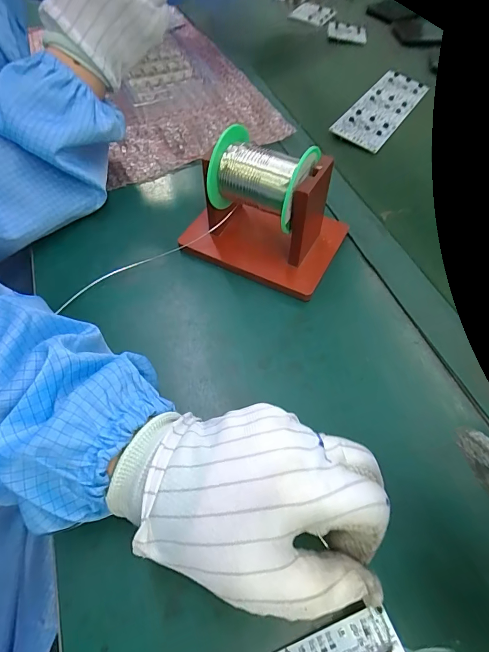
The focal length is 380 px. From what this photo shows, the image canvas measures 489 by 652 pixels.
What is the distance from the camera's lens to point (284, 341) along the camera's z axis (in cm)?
31.6

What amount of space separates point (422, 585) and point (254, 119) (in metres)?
0.508

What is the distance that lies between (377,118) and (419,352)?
36.3 cm

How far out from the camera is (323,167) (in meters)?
0.298

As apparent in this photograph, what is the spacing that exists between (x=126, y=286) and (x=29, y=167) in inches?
5.46

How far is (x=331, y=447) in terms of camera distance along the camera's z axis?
187 millimetres

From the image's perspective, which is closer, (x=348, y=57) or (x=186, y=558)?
(x=186, y=558)

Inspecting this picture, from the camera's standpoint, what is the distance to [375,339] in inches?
12.37

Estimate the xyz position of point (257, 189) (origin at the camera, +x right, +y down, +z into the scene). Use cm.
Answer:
(1.0, -11.0, 31.0)

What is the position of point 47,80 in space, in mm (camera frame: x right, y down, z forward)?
(-175, -218, 340)

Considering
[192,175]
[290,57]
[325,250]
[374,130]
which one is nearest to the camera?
[325,250]

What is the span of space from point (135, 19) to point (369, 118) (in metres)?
0.306

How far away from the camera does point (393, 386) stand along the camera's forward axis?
0.292m

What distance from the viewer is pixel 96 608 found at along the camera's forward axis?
0.716ft

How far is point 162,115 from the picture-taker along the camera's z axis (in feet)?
1.629

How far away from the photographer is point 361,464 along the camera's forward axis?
0.616ft

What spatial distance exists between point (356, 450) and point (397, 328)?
16.0 centimetres

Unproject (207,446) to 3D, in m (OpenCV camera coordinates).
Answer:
(-0.019, 0.060, 0.190)

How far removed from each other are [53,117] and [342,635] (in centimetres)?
43.3

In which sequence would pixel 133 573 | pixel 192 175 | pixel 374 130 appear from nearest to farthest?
pixel 133 573
pixel 192 175
pixel 374 130

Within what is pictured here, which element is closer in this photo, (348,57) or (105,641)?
(105,641)

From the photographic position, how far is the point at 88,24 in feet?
1.138
